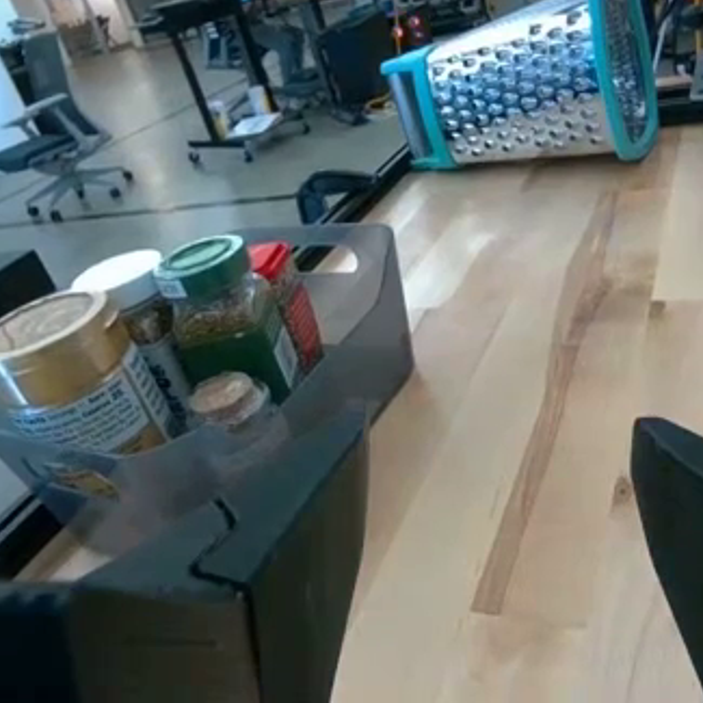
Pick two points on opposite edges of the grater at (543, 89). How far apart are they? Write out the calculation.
Real span ≈ 23.4 cm
Edge pixels: (407, 137), (648, 53)
Span in the image = √((648 - 407)² + (137 - 53)²) = 255 px
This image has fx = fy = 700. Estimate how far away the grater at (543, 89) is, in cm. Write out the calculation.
Distance = focal length · real span / span in the image = 700 · 23.4 / 255 = 64.2 cm
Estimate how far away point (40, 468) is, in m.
0.308
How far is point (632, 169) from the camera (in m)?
0.598
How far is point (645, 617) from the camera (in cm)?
24.4
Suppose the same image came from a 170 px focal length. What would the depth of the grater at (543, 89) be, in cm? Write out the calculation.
Distance = focal length · real span / span in the image = 170 · 23.4 / 255 = 15.6 cm
